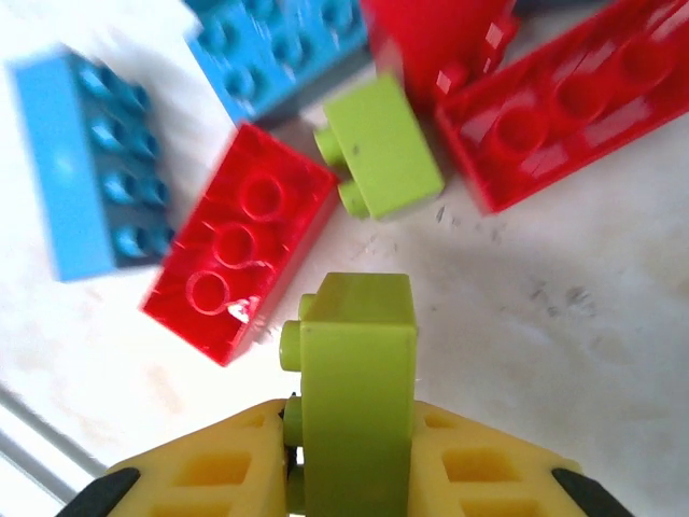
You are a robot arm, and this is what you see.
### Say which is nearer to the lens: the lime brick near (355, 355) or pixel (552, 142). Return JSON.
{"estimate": "lime brick near (355, 355)"}

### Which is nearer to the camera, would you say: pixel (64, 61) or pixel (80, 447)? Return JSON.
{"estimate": "pixel (64, 61)"}

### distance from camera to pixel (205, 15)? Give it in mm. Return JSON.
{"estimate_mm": 129}

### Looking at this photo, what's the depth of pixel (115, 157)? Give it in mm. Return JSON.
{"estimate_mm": 126}

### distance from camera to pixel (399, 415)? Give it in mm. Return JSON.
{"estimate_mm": 68}

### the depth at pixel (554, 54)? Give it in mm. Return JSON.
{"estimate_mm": 105}

